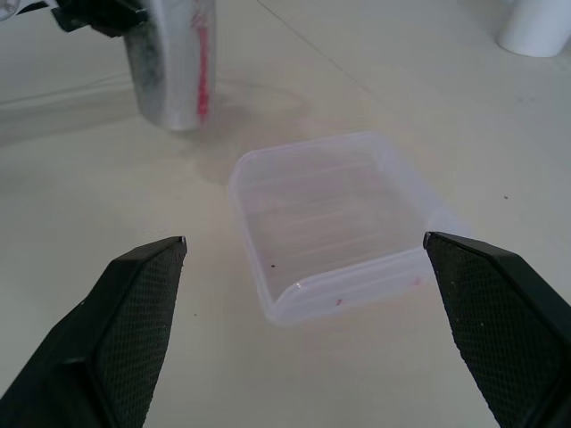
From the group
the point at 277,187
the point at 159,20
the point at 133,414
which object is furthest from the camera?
the point at 277,187

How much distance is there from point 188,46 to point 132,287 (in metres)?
0.195

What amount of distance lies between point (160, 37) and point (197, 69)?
31mm

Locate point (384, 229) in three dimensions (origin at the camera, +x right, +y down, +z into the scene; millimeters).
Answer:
(73, 12, 246)

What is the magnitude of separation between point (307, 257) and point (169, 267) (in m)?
0.145

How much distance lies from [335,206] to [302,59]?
10.26 inches

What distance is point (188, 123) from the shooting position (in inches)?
9.96

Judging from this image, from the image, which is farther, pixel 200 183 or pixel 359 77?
pixel 359 77

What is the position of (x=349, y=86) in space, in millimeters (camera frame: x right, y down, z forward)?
(77, -142, 397)

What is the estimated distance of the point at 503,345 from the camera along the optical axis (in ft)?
0.224

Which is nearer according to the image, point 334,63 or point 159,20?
point 159,20

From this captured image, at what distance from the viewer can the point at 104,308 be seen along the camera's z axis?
2.44 inches

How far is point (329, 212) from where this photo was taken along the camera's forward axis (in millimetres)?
258

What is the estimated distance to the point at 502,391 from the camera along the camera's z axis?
68 millimetres

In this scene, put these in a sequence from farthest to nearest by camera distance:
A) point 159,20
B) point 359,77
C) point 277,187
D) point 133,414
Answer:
point 359,77 > point 277,187 > point 159,20 > point 133,414

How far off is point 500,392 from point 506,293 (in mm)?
20

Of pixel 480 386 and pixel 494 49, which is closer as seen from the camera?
pixel 480 386

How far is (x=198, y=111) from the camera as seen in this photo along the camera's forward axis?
0.251 m

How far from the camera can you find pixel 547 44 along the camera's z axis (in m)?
0.453

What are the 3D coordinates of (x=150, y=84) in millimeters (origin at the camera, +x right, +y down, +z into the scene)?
(-87, -86, 235)

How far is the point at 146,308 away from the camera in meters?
0.073

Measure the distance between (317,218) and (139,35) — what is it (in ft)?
0.538

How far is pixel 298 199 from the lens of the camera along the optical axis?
0.267 m
